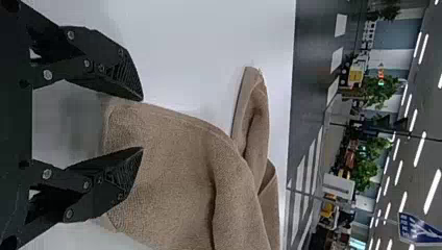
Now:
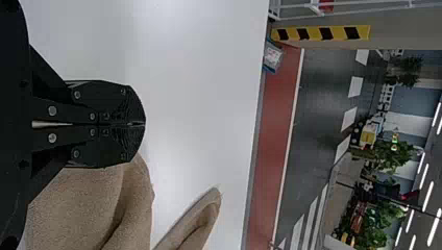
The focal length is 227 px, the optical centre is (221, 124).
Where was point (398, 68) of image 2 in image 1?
[379, 2]
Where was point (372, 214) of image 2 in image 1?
[363, 149]
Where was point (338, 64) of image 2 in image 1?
[323, 0]
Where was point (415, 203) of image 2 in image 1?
[403, 129]
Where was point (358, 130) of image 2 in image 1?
[345, 71]
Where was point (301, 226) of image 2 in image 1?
[303, 167]
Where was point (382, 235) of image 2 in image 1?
[373, 166]
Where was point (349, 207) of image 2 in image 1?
[342, 147]
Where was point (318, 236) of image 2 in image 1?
[318, 175]
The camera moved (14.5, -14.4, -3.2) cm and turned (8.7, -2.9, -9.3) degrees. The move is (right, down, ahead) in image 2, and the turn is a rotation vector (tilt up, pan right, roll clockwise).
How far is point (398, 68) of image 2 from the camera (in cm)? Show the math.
Same point in image 1: (379, 2)
Lens distortion: small
Corrected for the turn = (379, 2) rotated by (-8.7, 2.9, 9.3) degrees = (401, 66)
Disparity in x = 401 - 398 = 3 px, too small to triangulate
Estimated depth ≈ 1163.1 cm
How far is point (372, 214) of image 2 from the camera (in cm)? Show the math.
Same point in image 1: (363, 149)
Lens distortion: small
Corrected for the turn = (363, 149) rotated by (-8.7, 2.9, 9.3) degrees = (376, 212)
Disparity in x = 376 - 372 = 4 px, too small to triangulate
Estimated depth ≈ 1033.1 cm
